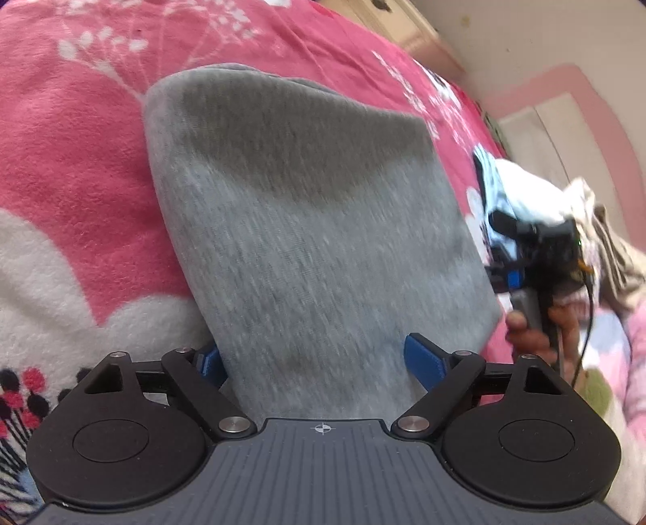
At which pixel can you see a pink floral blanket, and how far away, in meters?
(73, 162), 0.100 meters

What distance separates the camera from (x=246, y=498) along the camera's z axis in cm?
4.1

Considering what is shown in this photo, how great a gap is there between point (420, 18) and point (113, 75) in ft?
3.385

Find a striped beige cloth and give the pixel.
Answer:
(606, 242)

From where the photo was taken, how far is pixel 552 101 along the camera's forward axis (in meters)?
0.750

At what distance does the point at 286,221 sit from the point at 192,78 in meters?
0.083

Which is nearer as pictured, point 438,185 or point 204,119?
point 204,119

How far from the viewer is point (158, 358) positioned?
113 mm

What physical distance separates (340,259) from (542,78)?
1225 millimetres

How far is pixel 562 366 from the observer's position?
22.1 cm

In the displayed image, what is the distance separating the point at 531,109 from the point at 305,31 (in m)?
1.013

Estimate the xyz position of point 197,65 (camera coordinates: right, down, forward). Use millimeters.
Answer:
(-87, -139, 162)

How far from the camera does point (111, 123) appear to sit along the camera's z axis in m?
0.116

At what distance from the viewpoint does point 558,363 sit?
0.221m

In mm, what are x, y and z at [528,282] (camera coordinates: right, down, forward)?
(204, 17, 252)

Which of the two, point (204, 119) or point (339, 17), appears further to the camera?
point (339, 17)

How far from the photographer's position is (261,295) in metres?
0.119

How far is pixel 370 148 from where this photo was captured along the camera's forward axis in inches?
7.44

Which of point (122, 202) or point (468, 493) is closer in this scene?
point (468, 493)

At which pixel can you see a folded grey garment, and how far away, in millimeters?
[307, 210], 148 millimeters
